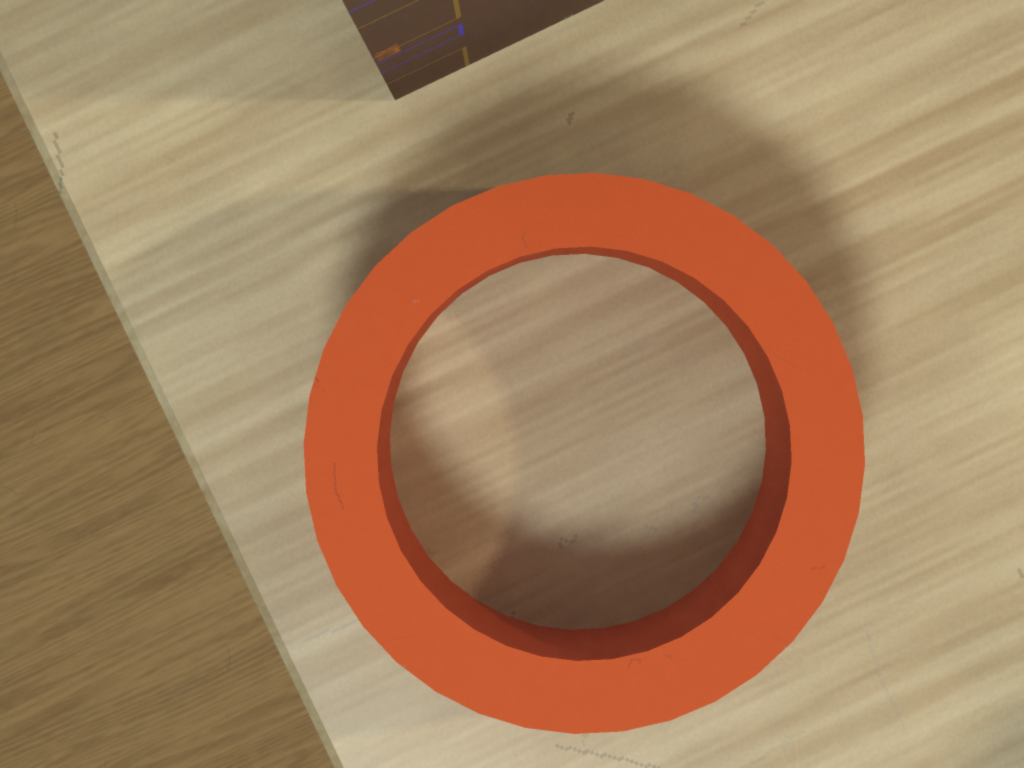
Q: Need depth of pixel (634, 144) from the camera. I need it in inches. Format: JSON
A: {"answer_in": 20.1}
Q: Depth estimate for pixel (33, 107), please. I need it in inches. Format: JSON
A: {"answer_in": 20.1}
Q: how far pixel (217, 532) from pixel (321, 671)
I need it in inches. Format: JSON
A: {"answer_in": 30.9}
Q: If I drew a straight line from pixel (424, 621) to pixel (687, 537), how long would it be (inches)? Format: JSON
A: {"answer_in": 2.8}
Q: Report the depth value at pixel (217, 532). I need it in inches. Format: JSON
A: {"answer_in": 50.8}
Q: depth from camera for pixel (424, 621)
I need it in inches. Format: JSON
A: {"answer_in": 18.3}
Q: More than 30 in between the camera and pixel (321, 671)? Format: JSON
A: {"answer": false}
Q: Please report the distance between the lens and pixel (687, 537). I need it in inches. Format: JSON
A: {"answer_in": 20.2}
